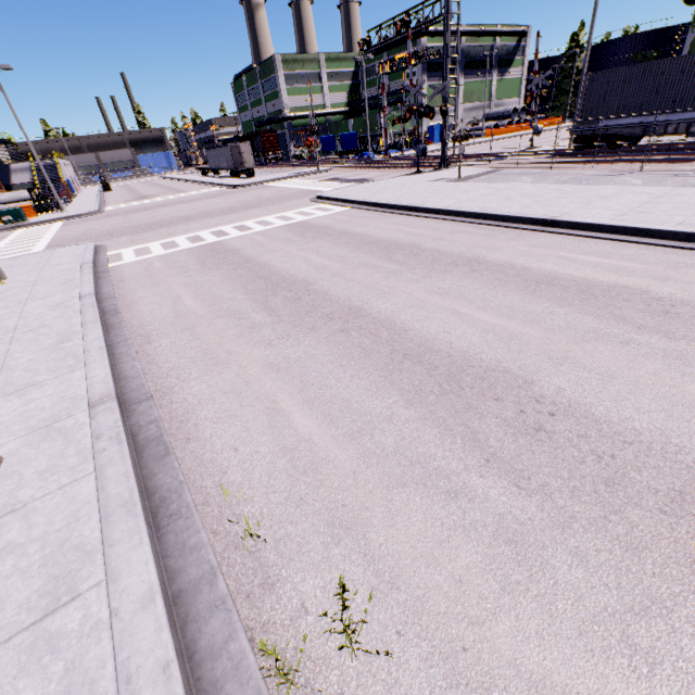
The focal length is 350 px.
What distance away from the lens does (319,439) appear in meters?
4.12

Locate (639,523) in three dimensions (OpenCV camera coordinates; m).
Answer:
(2.42, 1.46, 2.88)

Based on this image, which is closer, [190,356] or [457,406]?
[457,406]

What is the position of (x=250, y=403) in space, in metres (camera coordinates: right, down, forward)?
(-1.36, 0.78, 4.86)

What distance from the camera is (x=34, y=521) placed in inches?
129

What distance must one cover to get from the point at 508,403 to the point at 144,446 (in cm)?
449

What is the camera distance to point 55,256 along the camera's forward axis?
13.9 metres

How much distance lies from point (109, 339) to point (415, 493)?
268 inches

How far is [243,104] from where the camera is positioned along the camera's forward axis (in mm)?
72250

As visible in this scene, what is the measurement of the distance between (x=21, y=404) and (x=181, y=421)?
8.28ft

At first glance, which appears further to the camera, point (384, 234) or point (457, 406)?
point (384, 234)

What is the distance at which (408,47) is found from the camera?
20.7 metres

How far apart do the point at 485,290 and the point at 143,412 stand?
643 centimetres

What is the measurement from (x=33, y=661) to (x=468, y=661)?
9.54 ft

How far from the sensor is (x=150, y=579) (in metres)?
2.68

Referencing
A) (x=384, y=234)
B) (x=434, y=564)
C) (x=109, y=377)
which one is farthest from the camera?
(x=384, y=234)

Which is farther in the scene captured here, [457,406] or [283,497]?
[457,406]

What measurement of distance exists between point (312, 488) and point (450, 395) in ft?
6.89

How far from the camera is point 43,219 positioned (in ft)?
86.4

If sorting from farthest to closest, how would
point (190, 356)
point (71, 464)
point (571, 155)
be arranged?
point (571, 155) > point (190, 356) > point (71, 464)

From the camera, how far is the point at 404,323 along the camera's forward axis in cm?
632

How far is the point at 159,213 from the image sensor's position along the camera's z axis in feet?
78.2

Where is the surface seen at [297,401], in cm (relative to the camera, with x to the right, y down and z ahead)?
(-69, 74, 477)
